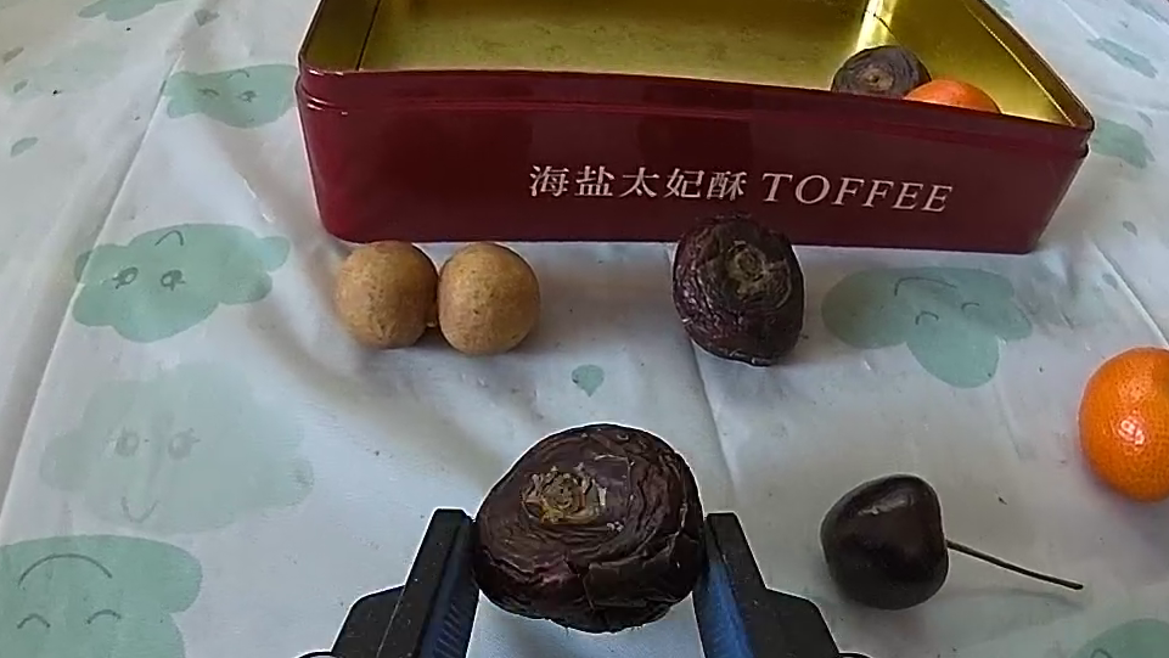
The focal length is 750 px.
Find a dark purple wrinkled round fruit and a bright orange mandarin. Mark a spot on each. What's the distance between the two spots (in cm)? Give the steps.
Dark purple wrinkled round fruit: pixel (591, 546), depth ≈ 10.2 cm
Bright orange mandarin: pixel (1145, 421), depth ≈ 14.7 cm
Offset in the image plane ≈ 13.8 cm
Depth offset = 14.7 - 10.2 = 4.5 cm
Straight-line distance = √(offset in the image plane² + depth offset²) = √(13.8² + 4.5²) = 14.5 cm
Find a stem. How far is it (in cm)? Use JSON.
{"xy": [1015, 567], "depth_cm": 14.4}
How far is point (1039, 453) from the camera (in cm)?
16.9
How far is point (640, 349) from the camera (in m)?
0.180
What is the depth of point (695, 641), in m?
0.133
